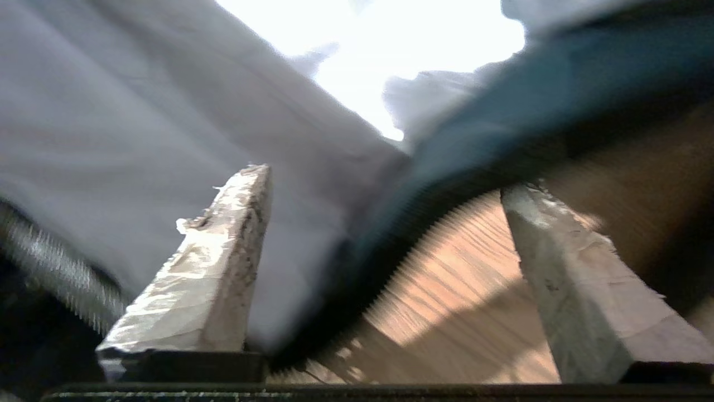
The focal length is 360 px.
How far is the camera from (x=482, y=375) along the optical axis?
47.3 cm
